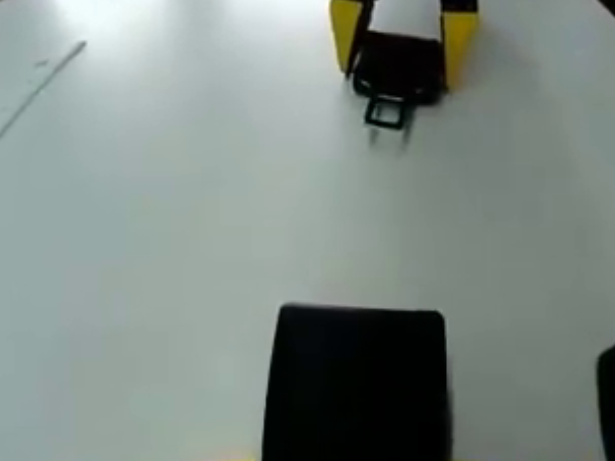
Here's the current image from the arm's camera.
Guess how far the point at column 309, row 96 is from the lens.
About 25.8 centimetres
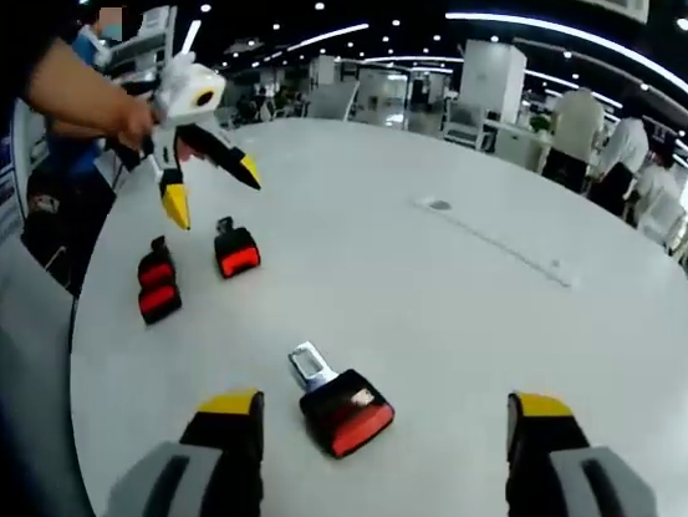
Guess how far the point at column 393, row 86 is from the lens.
About 502.2 centimetres
